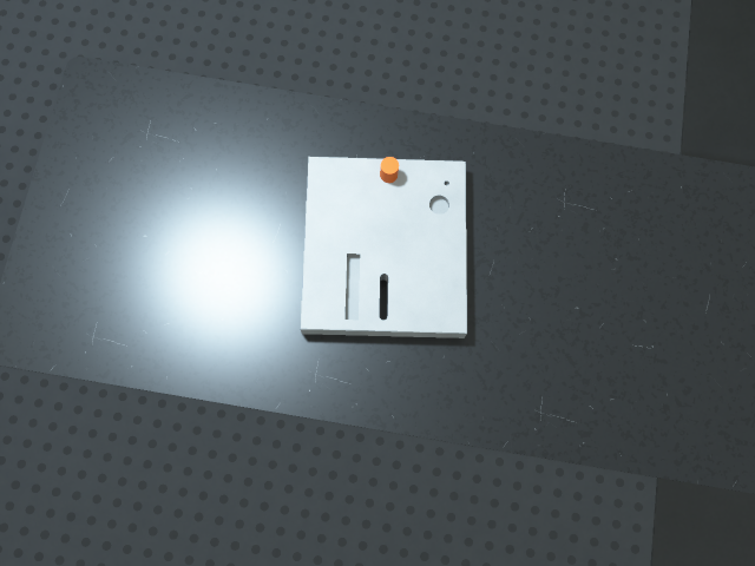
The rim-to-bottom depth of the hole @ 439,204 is 7 mm.
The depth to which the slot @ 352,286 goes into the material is 7 mm.
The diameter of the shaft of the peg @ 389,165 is 15 mm.
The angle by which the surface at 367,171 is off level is 0°.
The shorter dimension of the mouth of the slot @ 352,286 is 11 mm.
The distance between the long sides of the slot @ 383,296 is 7 mm.
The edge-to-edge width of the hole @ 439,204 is 17 mm.
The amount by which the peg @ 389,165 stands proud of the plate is 19 mm.
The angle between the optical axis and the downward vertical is 16°.
